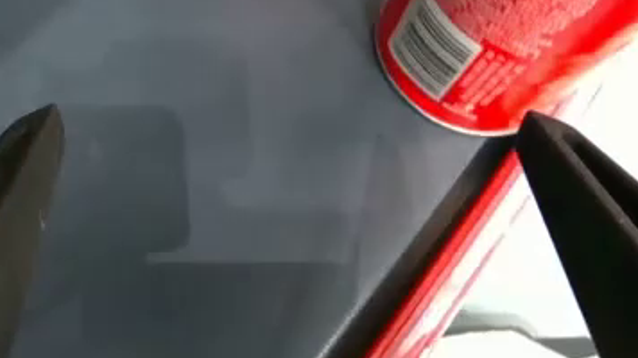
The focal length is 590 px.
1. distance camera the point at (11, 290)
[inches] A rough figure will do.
4 in
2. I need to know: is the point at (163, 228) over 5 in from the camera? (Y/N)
Y
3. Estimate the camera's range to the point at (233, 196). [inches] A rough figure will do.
7 in
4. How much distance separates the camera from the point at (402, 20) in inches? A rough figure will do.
7 in
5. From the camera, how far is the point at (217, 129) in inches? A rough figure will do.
7 in
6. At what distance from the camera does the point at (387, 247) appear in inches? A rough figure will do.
7 in
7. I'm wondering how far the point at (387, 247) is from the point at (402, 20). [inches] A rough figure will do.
3 in
